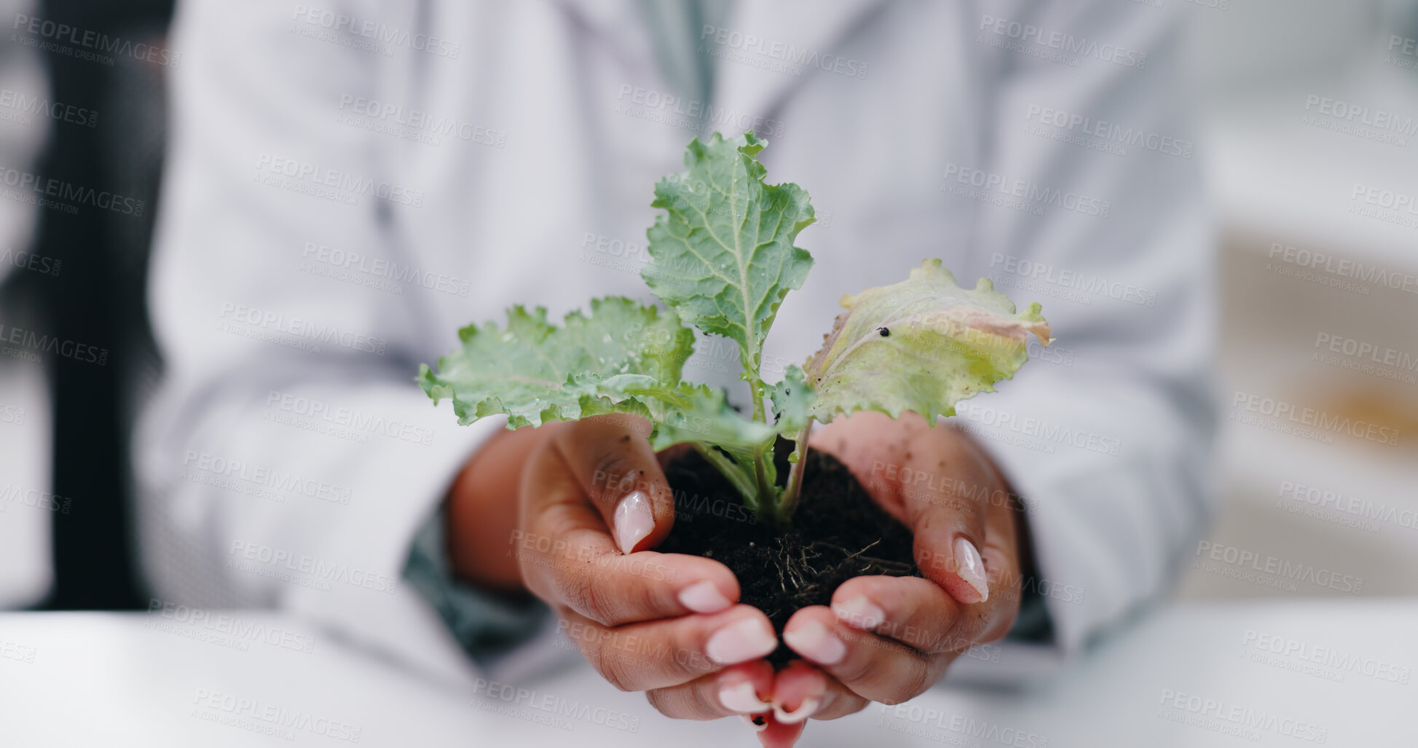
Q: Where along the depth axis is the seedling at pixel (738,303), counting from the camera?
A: 304 millimeters
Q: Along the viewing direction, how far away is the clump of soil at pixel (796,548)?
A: 302 millimeters
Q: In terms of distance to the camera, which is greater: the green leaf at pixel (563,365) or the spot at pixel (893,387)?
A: The green leaf at pixel (563,365)
